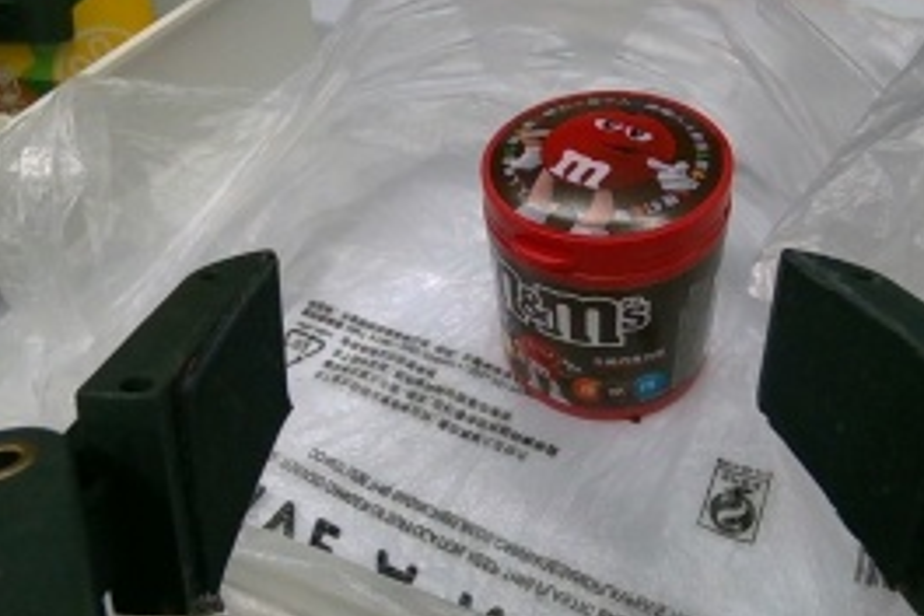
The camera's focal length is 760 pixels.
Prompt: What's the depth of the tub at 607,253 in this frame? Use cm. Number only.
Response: 17.7

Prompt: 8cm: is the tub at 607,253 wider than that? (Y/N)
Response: N

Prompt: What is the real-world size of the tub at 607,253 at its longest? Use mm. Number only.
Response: 93

